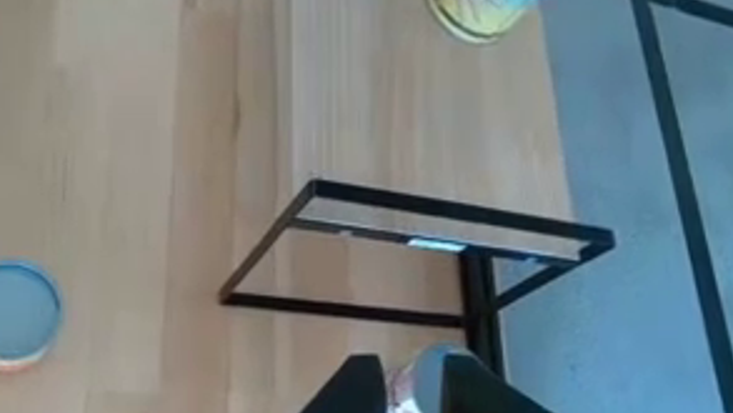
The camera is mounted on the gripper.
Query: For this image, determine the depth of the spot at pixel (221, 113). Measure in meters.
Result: 0.634 meters
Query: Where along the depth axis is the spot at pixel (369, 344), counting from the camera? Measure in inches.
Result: 23.9 inches
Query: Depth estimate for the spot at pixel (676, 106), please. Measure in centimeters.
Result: 235.0 centimeters
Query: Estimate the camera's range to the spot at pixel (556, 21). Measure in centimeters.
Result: 226.0 centimeters
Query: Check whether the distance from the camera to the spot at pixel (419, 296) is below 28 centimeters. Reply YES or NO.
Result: NO
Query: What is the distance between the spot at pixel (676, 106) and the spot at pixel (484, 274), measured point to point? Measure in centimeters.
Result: 189.0 centimeters
